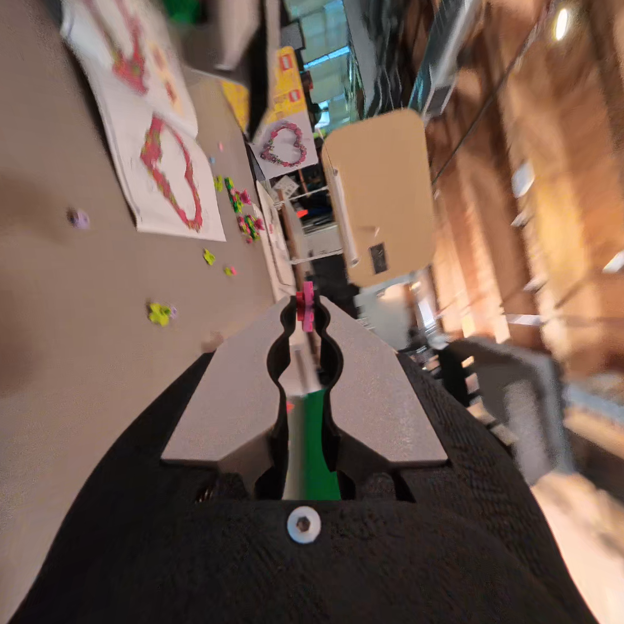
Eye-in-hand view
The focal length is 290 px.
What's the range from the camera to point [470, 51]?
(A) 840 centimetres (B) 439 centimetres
(B)
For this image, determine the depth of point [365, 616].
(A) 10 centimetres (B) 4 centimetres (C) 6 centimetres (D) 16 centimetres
(B)
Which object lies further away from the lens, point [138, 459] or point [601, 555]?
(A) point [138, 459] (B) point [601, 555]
(B)
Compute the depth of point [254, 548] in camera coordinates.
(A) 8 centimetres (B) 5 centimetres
(B)
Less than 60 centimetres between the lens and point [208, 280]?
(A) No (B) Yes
(B)
